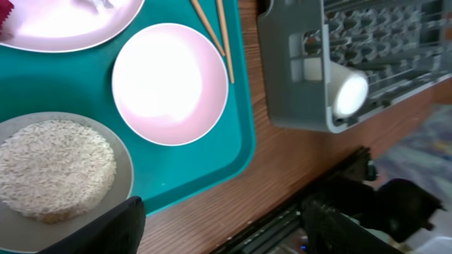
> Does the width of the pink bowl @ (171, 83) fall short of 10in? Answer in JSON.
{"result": true}
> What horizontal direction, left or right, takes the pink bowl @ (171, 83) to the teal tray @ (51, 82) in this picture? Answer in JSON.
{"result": "left"}
